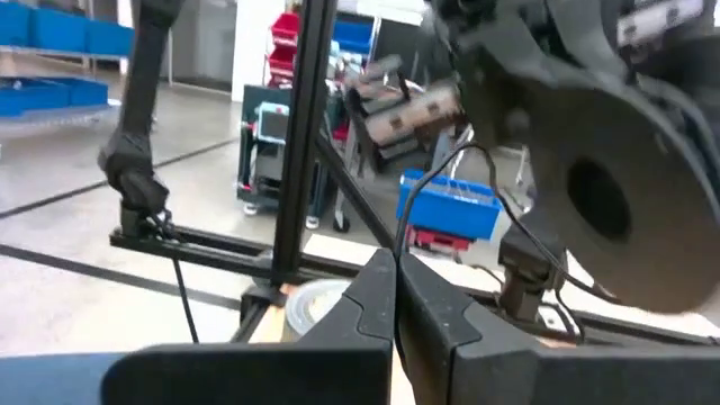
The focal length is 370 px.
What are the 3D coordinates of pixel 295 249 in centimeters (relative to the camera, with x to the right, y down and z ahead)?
(-9.7, 6.5, 53.1)

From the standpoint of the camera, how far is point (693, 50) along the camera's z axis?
87 mm

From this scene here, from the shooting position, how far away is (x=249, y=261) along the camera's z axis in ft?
1.820

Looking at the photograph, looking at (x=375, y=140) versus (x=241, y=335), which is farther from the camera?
(x=241, y=335)

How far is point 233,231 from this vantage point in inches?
87.68

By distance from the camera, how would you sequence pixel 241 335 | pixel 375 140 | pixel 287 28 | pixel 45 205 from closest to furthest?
pixel 375 140 < pixel 241 335 < pixel 45 205 < pixel 287 28

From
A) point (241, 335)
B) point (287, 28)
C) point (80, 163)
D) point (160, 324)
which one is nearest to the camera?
point (241, 335)

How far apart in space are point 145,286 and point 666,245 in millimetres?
1901

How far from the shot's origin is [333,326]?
0.062 meters

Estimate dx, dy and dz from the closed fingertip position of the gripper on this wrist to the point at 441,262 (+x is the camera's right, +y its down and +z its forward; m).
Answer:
(0.142, 0.092, 0.586)

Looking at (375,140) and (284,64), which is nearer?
(375,140)

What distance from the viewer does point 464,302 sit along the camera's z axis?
0.240 feet

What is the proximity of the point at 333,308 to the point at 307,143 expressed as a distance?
16.72 inches

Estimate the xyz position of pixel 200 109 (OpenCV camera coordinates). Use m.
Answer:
(-2.335, -1.381, 5.265)

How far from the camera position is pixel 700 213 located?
75mm

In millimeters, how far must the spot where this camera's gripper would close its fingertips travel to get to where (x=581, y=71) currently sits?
94

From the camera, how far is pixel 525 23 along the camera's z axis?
153 millimetres

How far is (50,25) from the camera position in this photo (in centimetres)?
264.2

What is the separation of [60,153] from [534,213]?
3.700 meters

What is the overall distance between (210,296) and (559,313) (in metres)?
1.509

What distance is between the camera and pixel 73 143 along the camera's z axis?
3.255m

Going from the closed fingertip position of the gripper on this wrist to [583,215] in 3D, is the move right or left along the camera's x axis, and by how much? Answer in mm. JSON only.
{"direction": "right", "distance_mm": 56}

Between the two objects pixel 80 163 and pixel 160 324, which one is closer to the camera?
pixel 160 324

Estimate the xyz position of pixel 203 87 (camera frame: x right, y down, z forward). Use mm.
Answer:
(-2489, -1846, 5688)

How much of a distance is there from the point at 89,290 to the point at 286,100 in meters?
1.414

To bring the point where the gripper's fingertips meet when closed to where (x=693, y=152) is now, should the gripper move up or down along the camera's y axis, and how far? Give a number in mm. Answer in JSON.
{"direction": "up", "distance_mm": 30}

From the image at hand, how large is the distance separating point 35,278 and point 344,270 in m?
1.702
